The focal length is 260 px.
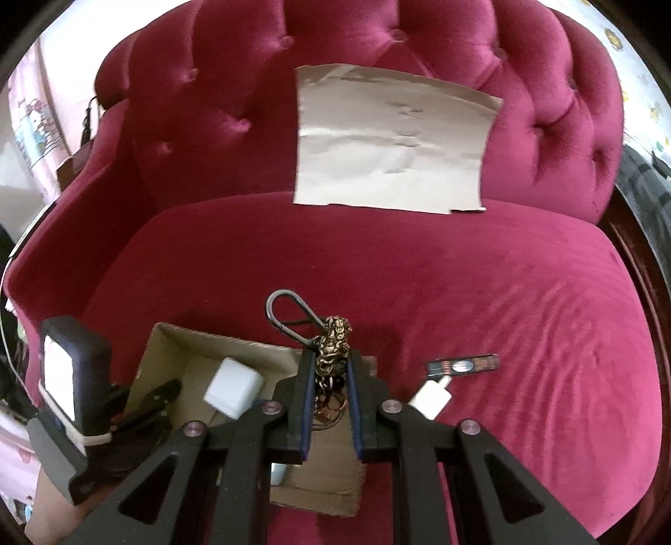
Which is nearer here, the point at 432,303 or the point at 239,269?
the point at 432,303

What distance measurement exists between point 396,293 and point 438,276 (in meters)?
0.060

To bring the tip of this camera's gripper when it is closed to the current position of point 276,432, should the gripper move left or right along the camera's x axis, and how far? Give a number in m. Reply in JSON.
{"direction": "left", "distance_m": 0.018}

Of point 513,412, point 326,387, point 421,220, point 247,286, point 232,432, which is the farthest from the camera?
point 421,220

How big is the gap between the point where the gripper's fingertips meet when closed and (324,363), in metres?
0.018

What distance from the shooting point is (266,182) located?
0.436 metres

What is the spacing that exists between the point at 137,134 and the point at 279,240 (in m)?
0.447

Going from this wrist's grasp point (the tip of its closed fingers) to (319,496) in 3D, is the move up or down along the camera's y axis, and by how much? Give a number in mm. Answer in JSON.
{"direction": "down", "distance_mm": 131}

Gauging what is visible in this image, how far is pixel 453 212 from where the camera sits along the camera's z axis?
0.354 meters

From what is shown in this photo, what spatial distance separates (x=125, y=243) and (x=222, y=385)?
442 millimetres

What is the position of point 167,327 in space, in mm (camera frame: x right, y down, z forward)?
(-158, 35, 211)

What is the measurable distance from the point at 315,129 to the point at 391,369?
0.356 meters

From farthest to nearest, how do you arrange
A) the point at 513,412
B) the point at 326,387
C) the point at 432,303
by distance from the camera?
the point at 432,303 > the point at 513,412 > the point at 326,387

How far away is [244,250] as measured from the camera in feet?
1.150

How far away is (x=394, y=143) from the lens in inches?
13.68

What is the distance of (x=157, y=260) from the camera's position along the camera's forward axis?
36.8cm

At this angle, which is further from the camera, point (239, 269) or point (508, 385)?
point (239, 269)

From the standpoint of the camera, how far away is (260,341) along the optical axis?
269 millimetres

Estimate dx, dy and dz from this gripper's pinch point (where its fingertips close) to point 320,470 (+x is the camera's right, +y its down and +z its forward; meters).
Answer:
(-0.010, 0.121, 0.058)

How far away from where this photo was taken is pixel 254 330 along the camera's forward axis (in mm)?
276

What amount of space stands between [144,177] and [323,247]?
0.480 meters

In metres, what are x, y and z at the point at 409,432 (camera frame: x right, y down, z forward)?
(0.023, 0.041, 0.064)

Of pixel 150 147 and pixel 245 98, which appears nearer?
pixel 245 98

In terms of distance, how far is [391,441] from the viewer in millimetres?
65

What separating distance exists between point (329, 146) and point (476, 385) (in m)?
0.383

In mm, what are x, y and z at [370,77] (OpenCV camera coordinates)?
(54, -293, 260)

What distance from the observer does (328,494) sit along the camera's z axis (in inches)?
6.76
